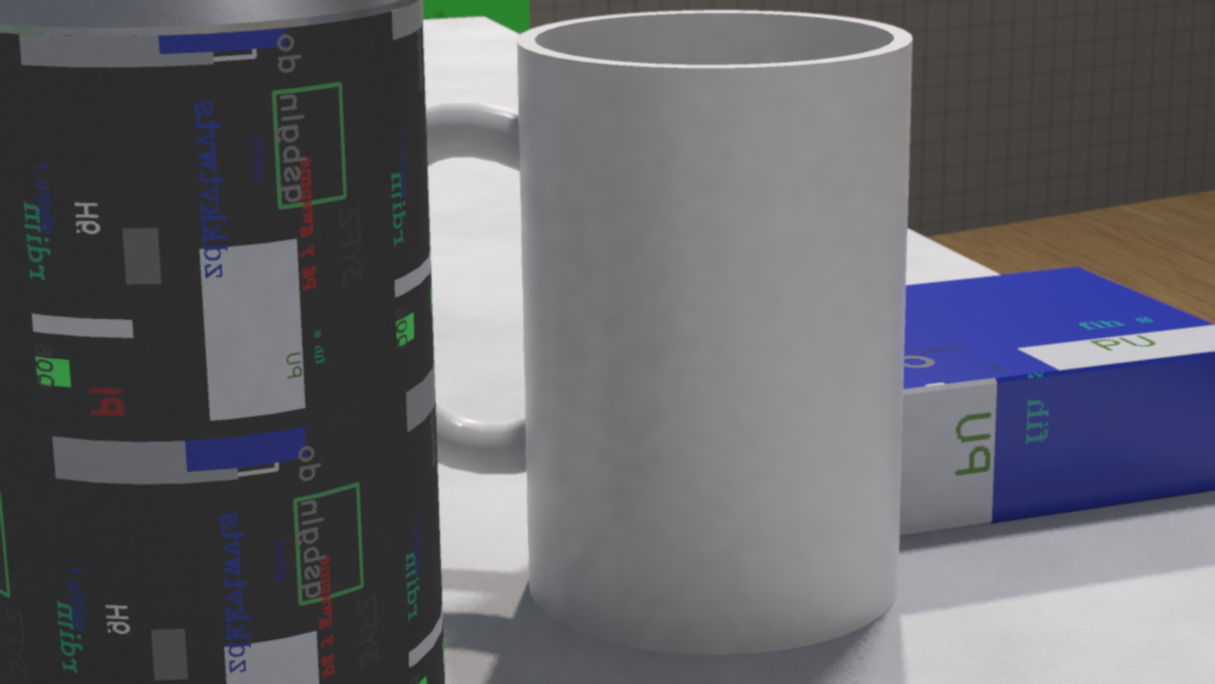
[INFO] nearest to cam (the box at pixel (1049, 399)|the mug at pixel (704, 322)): mug
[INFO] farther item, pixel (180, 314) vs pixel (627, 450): pixel (627, 450)
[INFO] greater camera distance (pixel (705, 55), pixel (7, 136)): pixel (705, 55)
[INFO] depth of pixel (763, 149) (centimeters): 35.7
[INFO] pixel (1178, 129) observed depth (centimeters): 476.7
